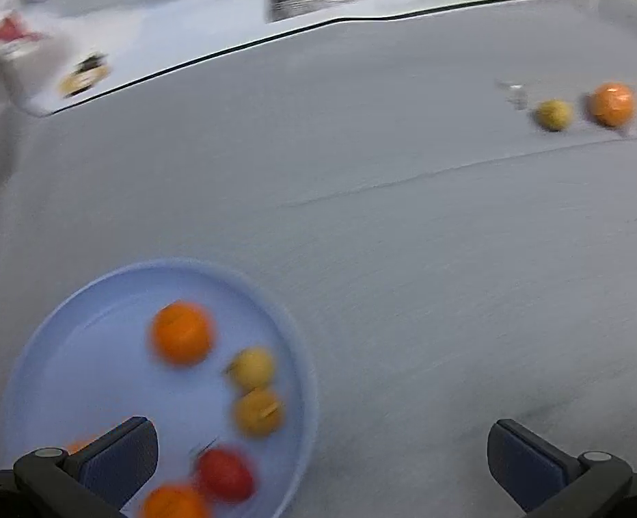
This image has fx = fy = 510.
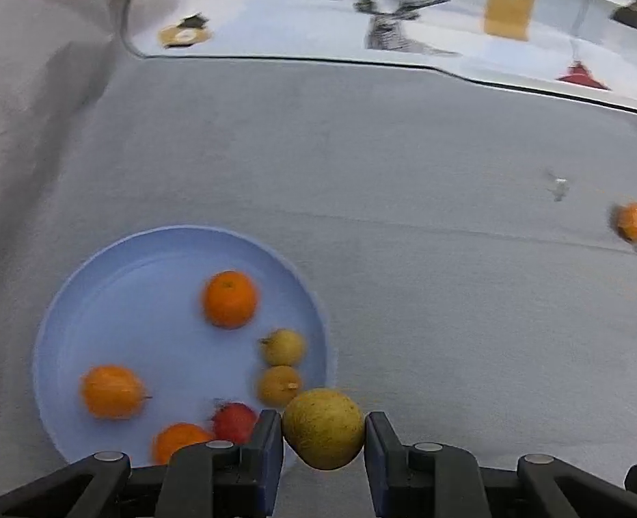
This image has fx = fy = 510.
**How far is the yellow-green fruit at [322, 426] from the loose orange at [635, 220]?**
My estimate is 43.4 cm.

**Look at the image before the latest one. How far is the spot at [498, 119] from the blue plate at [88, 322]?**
~34.9 cm

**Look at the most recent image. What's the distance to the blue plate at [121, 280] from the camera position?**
34.7 cm or so.

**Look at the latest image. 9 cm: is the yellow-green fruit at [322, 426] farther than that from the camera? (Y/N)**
Y.

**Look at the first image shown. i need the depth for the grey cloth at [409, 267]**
The camera is 33.0 cm from the grey cloth at [409, 267].

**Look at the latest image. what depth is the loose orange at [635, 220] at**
I'd estimate 42.4 cm.

